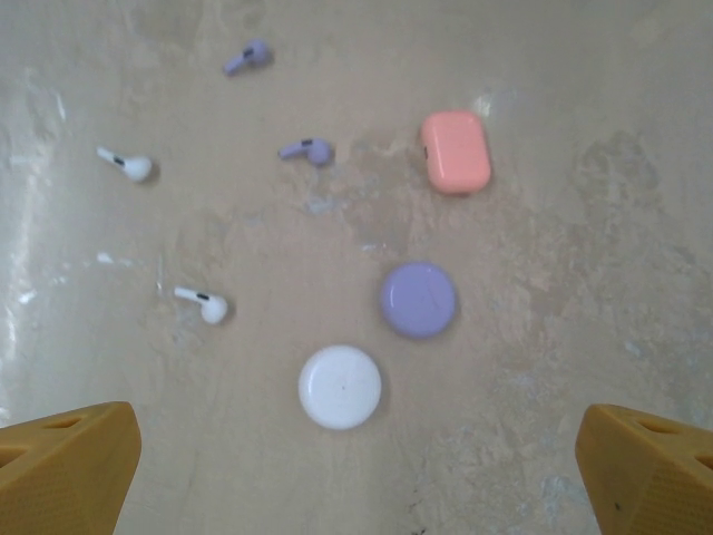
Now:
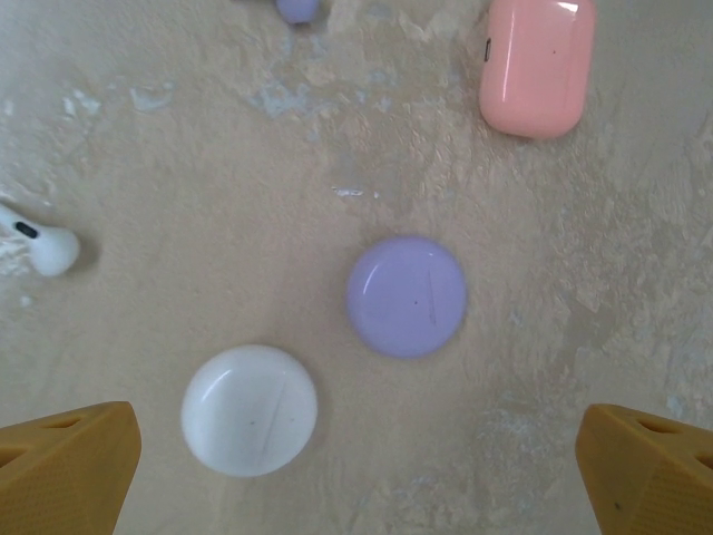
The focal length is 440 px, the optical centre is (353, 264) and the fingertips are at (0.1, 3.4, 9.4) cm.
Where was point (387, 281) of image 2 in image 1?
[403, 289]
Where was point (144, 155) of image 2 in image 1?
[252, 249]
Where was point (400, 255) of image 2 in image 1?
[407, 275]
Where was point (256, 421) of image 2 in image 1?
[345, 386]
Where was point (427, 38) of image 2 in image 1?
[391, 154]
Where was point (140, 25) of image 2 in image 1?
[240, 183]
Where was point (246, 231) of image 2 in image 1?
[315, 280]
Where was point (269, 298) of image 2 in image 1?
[335, 317]
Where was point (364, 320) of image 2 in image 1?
[395, 314]
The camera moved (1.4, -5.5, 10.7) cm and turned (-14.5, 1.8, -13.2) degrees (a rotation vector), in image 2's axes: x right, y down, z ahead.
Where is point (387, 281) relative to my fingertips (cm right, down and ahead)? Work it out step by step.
Match in image 1: (403, 289)
Lens distortion: small
Without the rotation = (403, 289) rotated by (14.5, -1.8, 13.2) degrees = (396, 187)
Parallax in y = 187 - 281 = -94 px
Pixels from centre = 187 - 264 = -77 px
Depth = (focal length · move down - pixels from centre · move ahead) / parallax = (440 · (-5.5) - (-77) · 10.7) / (-94) = (-2420 - (-823.9)) / (-94) = -1596.1 / (-94) = 17.0 cm
Right of the camera = (x - centre x) · depth / focal length = (387 - 353) · 17.0 / 440 = 1.3 cm
Down from the camera = (y - centre y) · depth / focal length = (281 - 264) · 17.0 / 440 = 0.7 cm
Offset = (right, down, depth) - fingertips = (1.3, 0.7, 17.0) - (0.1, 3.4, 9.4) = (1.2, -2.7, 7.6) cm
If I closed now, would that point be between the fingertips? no
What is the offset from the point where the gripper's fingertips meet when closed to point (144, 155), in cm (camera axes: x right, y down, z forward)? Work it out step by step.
Match in image 1: (252, 249)
Lens distortion: small
Without the rotation = (252, 249) rotated by (14.5, -1.8, 13.2) degrees = (252, 108)
Parallax in x = 252 - 144 = 108 px
Pixels from centre = 252 - 353 = -101 px
Depth = (focal length · move right - pixels from centre · move ahead) / parallax = (440 · 1.4 - (-101) · 10.7) / 108 = (616 - (-1080.7)) / 108 = 1696.7 / 108 = 15.7 cm
Right of the camera = (x - centre x) · depth / focal length = (144 - 353) · 15.7 / 440 = -7.5 cm
Down from the camera = (y - centre y) · depth / focal length = (155 - 264) · 15.7 / 440 = -3.9 cm
Offset = (right, down, depth) - fingertips = (-7.5, -3.9, 15.7) - (0.1, 3.4, 9.4) = (-7.6, -7.3, 6.3) cm
If I closed now, would that point be between the fingertips? no
